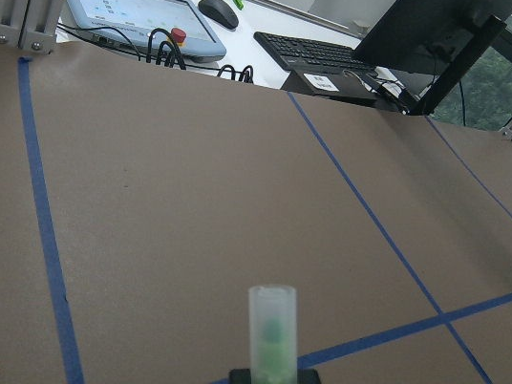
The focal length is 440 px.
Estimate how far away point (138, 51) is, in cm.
78.5
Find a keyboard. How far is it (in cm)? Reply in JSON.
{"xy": [296, 53], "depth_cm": 113.3}
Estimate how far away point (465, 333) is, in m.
0.49
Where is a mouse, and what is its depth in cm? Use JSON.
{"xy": [211, 7], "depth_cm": 106.7}
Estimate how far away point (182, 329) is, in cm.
33.0
